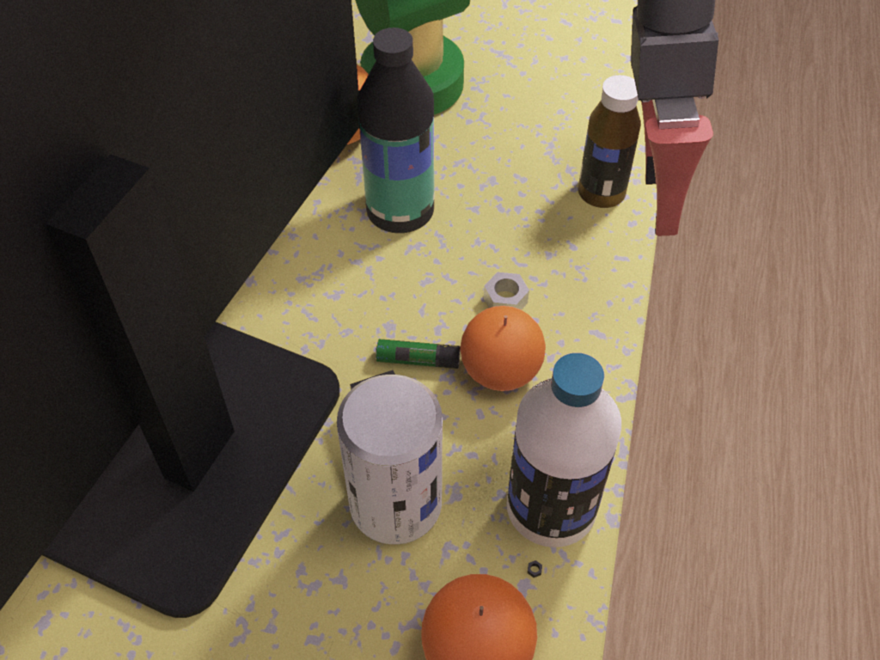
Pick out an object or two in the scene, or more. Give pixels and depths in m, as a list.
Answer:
- monitor [120, 286]: 0.533 m
- bottle [610, 144]: 0.827 m

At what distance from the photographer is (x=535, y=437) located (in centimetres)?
60.3

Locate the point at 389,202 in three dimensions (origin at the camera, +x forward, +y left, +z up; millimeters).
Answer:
(838, 43, 108)

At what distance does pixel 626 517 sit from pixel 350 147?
2.830 feet

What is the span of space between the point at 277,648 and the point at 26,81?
1.272 feet

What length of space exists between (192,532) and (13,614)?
0.127m

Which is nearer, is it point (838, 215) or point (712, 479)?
point (712, 479)

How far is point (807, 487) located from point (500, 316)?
103.8cm

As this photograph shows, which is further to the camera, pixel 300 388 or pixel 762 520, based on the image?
pixel 762 520

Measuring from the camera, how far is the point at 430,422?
2.009 ft

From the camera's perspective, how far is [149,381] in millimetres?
597

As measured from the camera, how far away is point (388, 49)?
0.735m

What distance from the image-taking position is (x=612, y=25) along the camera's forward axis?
1044mm

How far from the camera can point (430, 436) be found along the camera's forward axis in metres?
0.607

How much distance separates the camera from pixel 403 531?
0.675 metres

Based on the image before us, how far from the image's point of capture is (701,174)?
200.3 cm

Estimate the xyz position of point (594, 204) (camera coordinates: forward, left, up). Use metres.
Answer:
(0.886, -0.138, 0.113)

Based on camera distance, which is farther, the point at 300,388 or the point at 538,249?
the point at 538,249
